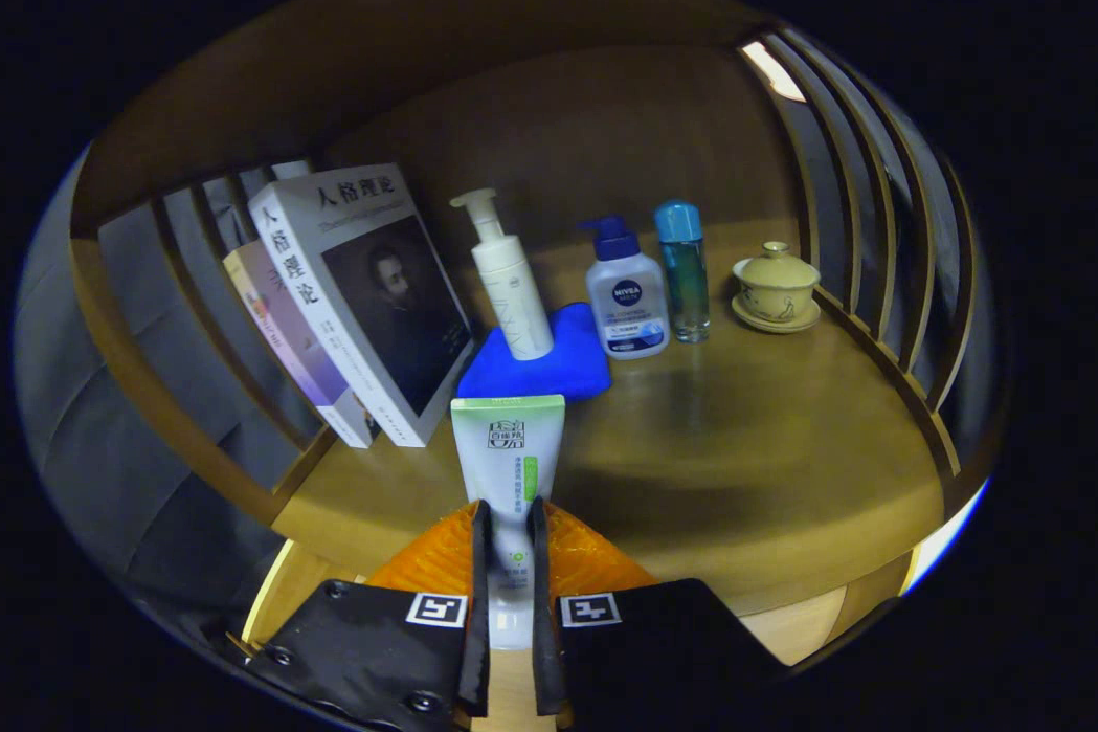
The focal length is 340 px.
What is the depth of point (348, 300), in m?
0.215
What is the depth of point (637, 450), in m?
0.209
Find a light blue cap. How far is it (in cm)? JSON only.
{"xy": [678, 223], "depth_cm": 21.7}
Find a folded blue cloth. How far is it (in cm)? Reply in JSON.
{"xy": [561, 367], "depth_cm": 27.7}
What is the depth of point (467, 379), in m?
0.296
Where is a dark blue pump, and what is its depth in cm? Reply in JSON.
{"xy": [626, 293], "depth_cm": 25.3}
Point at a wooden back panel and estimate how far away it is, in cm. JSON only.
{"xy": [594, 126], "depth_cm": 24.9}
